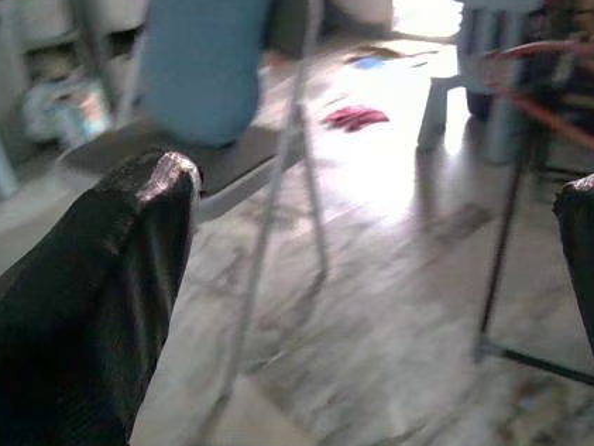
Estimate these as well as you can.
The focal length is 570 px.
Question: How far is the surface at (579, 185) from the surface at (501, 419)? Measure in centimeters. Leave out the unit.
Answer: 107.5

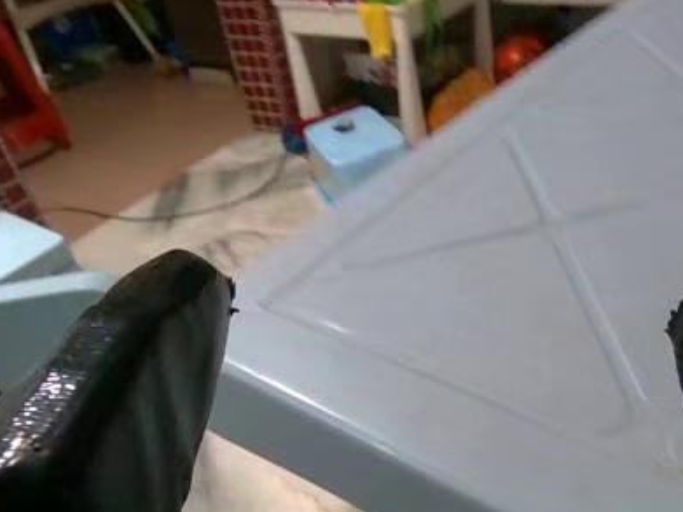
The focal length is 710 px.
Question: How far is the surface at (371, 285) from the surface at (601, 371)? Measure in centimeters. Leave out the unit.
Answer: 9.5

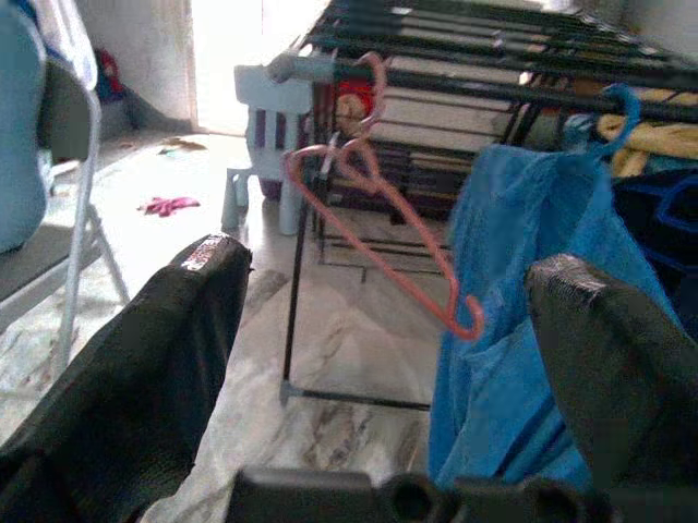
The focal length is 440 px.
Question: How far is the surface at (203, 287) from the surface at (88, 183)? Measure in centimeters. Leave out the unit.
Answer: 93.9

